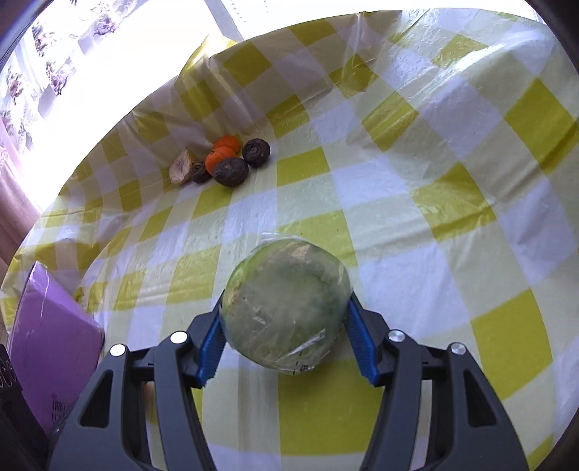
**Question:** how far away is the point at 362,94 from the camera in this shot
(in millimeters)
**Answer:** 230

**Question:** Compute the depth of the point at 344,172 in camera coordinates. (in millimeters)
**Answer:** 204

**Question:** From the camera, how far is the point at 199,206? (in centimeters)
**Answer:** 26.8

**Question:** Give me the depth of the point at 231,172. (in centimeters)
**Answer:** 24.7

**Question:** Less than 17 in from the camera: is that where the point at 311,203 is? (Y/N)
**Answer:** Y

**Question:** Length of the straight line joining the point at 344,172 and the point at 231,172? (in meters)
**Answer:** 0.128

